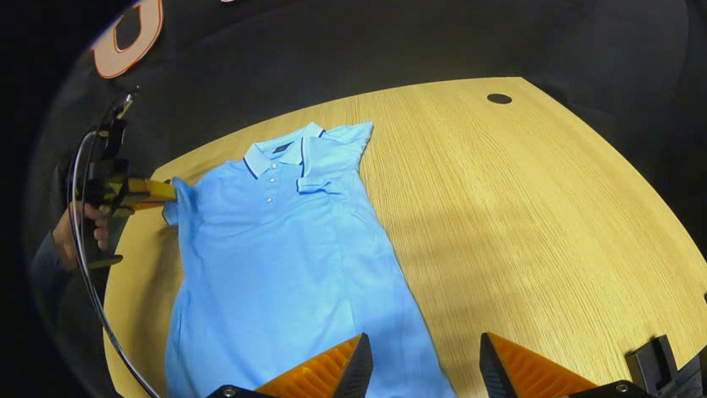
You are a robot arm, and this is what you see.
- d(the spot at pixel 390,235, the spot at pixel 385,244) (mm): 19
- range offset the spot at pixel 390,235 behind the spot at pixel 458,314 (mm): 87
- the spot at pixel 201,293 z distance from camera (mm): 299
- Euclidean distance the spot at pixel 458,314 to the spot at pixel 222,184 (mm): 468
